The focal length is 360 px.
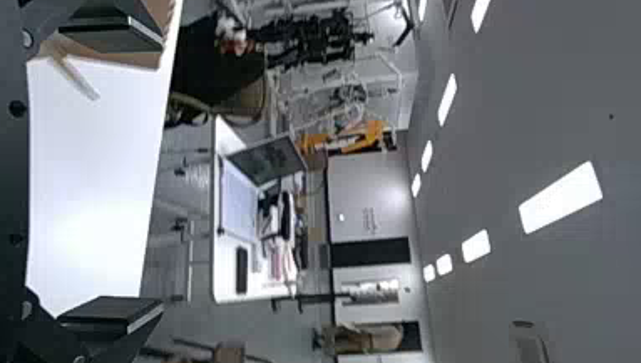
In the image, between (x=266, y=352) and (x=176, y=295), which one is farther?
(x=266, y=352)

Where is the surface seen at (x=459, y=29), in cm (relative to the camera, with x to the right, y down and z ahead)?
(196.3, -215.5, 499.3)

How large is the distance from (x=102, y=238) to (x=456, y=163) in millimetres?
5937

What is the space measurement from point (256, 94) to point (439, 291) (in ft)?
25.781

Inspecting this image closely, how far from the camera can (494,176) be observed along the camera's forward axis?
13.897 ft

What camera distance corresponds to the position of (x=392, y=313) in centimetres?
1010.5

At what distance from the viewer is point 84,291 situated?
0.463 meters

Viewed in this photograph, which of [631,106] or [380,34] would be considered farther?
[380,34]

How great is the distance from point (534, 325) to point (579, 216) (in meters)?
1.496

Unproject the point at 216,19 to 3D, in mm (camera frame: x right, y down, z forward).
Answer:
(-406, -638, 1420)

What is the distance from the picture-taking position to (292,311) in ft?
18.322

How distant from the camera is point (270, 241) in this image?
159.3 centimetres

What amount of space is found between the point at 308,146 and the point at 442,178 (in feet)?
8.595

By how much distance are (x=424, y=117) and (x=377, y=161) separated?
3066 mm

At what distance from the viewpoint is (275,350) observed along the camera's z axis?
4.516m

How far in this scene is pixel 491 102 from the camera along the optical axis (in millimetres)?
4094

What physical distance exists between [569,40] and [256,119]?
7.697 feet

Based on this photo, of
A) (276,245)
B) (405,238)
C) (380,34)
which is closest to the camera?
(276,245)

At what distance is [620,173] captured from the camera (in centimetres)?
211.9

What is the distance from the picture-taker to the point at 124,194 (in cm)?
55.1

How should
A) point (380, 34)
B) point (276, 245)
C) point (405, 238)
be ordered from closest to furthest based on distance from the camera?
1. point (276, 245)
2. point (380, 34)
3. point (405, 238)

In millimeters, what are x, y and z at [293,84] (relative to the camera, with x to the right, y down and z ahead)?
(-393, -1439, 5365)

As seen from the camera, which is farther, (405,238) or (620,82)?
(405,238)
